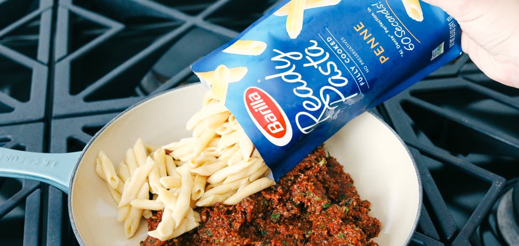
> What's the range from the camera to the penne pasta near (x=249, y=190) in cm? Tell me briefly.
Looks like 47.0 centimeters.
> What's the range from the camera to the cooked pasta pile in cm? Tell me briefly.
Looks like 47.7 centimeters.
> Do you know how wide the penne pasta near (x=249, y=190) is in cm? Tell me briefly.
I'd estimate 0.8 centimeters.
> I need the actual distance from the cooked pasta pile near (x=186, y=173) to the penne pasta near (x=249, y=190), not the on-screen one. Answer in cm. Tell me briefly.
The distance is about 5.3 centimeters.
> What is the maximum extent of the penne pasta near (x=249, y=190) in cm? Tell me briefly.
Somewhere around 4.3 centimeters.
